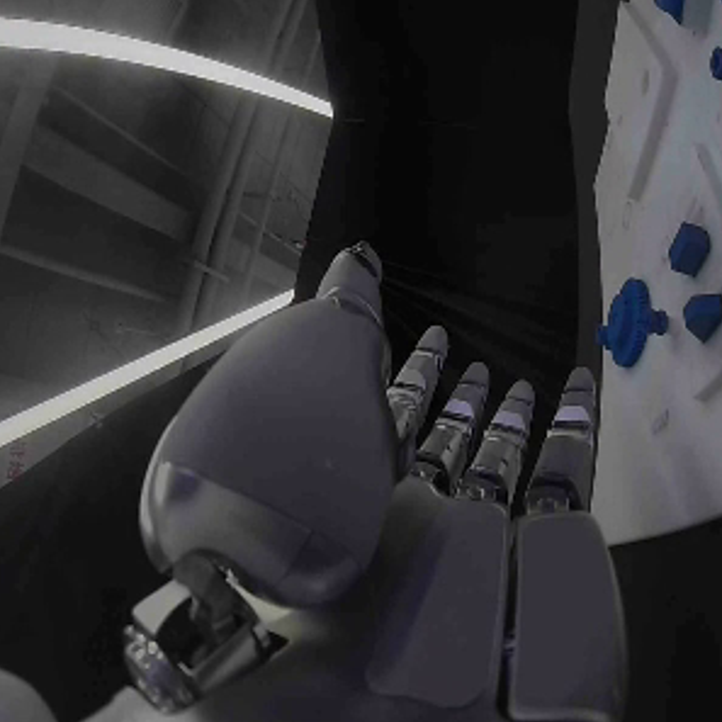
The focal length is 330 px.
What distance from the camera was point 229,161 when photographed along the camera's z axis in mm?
1914

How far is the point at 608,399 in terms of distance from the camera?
0.256 meters

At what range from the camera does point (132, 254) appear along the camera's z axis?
1.936 metres

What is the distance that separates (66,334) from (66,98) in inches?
49.10

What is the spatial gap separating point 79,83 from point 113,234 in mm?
838

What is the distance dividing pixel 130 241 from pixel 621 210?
2.535 meters

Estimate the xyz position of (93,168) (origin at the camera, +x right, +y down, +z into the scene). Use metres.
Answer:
(-1.634, -0.859, 1.439)

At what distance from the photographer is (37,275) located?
1418 millimetres

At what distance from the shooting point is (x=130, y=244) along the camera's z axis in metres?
1.896

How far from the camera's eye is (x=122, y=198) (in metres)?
1.672

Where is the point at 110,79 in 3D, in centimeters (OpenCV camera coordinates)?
(-155.1, -131.6, 132.8)

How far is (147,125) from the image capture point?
1.658 m

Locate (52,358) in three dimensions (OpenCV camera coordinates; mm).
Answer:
(-2081, 105, 1662)

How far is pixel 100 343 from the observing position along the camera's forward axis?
6.406ft

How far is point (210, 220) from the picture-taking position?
6.463 feet
